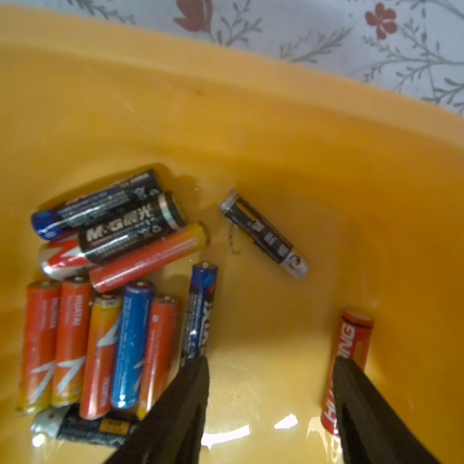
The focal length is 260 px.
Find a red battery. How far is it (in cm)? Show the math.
Location: (42, 292)
Edge pixels: (33, 412), (44, 280)
Size in pixels = √((44 - 33)² + (412 - 280)²) = 132 px
True size ≈ 4.5 cm
Distance = focal length × true size / size in pixels = 260 × 4.5 / 132 = 8.9 cm
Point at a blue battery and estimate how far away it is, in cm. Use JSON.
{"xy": [137, 290], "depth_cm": 9.4}
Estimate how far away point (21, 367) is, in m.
0.092
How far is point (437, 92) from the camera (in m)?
0.122
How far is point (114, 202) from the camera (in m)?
0.091
